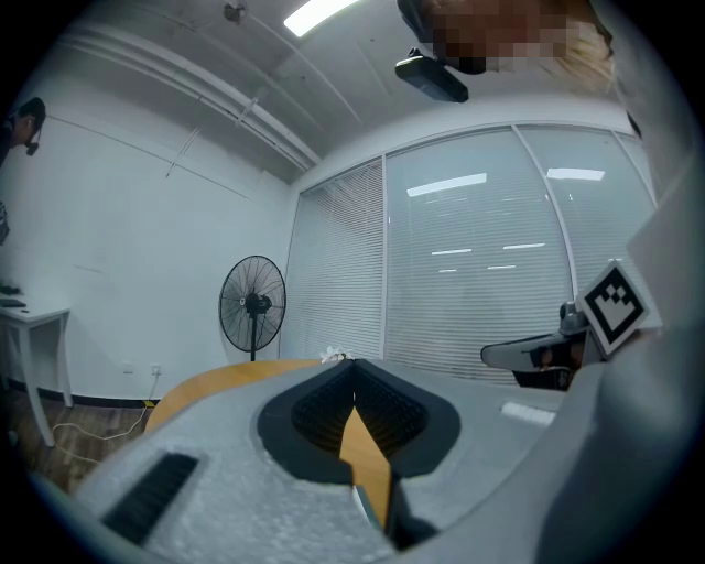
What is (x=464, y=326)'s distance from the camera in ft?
2.558

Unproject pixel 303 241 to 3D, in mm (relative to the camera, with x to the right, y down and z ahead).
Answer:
(-500, -380, 1648)

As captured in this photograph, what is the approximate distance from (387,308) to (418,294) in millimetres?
213

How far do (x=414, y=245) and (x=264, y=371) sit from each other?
1096mm

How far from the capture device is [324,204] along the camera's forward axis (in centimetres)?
159.5

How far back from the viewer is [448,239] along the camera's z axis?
909 millimetres

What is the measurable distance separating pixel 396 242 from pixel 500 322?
785 mm

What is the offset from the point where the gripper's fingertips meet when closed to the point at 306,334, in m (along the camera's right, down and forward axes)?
(-0.401, 0.428, 1.261)

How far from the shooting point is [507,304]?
677mm

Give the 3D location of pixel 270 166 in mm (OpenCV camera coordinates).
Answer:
(-1075, -1473, 1818)

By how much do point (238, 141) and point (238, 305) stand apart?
6.351 feet

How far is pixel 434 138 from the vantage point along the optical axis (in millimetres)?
1034

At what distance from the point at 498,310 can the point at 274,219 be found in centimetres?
221.0

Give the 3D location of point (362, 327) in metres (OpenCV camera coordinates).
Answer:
(0.072, 0.332, 1.099)

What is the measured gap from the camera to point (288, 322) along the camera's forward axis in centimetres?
153.6

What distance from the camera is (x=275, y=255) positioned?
5.867ft

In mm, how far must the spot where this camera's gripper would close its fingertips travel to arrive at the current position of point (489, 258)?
1010

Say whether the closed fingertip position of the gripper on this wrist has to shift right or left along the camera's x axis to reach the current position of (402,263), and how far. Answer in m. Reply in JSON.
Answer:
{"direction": "right", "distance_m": 0.316}

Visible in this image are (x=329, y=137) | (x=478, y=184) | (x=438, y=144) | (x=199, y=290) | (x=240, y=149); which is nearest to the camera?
(x=478, y=184)

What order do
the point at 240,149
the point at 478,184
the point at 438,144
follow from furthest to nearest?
1. the point at 240,149
2. the point at 438,144
3. the point at 478,184

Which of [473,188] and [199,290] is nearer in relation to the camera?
[473,188]

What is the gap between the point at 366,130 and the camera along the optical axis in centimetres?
150.8

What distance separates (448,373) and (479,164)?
4.446 feet

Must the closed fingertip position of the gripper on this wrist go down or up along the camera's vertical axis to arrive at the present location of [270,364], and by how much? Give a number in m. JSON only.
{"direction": "down", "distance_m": 0.398}

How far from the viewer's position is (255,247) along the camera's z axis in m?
1.614

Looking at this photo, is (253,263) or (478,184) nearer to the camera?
(478,184)

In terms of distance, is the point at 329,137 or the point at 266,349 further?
the point at 329,137
